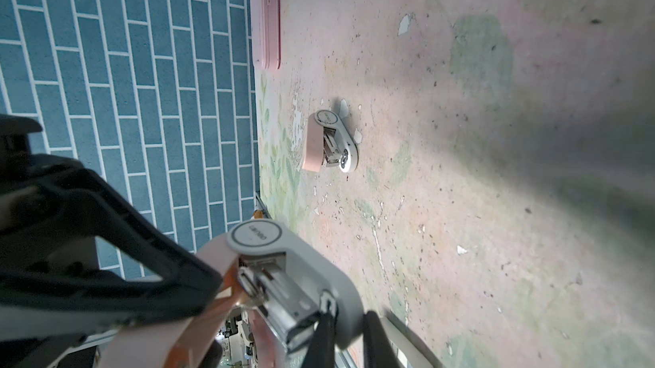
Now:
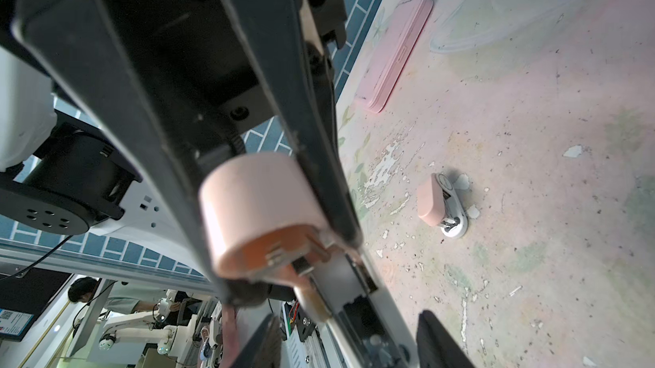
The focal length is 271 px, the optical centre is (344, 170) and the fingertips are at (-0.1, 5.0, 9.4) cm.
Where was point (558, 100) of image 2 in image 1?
out of view
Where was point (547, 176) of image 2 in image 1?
[393, 66]
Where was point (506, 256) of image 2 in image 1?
[387, 170]
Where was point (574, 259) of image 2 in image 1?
[429, 147]
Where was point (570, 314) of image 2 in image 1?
[440, 207]
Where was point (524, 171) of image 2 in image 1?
[377, 70]
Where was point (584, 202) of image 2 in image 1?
[423, 79]
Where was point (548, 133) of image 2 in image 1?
[383, 15]
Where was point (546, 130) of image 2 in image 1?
[381, 13]
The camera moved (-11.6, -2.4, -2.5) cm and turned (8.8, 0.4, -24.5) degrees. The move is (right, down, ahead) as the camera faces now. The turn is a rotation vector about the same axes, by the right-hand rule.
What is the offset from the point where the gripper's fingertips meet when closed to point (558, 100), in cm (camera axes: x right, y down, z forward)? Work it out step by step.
In image 1: out of view, so can't triangulate
Depth ≈ 23.8 cm
Right of the camera ≈ 18.8 cm
Down from the camera ≈ -5.8 cm
Offset = (right, down, depth) - fingertips = (18.8, -5.8, 23.8) - (-0.1, 5.0, 9.4) = (18.9, -10.8, 14.4) cm
Between the fingers? no
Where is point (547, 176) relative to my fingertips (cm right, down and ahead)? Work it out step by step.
In image 1: (393, 66)
Lens distortion: small
With the camera's turn undone = (393, 66) rotated by (-8.8, -0.4, 24.5) degrees = (418, 138)
Parallax in x = 418 - 547 = -129 px
Pixels from centre = 418 - 344 = 74 px
Depth = (focal length * move right - pixels from centre * move ahead) / parallax = (271 * (-11.6) - 74 * (-2.5)) / (-129) = (-3143.6 - (-185)) / (-129) = -2958.6 / (-129) = 22.9 cm
Right of the camera = (x - centre x) * depth / focal length = (547 - 344) * 22.9 / 271 = 17.2 cm
Down from the camera = (y - centre y) * depth / focal length = (176 - 170) * 22.9 / 271 = 0.5 cm
Offset = (right, down, depth) - fingertips = (17.2, 0.5, 22.9) - (-0.1, 5.0, 9.4) = (17.3, -4.5, 13.5) cm
Between the fingers? no
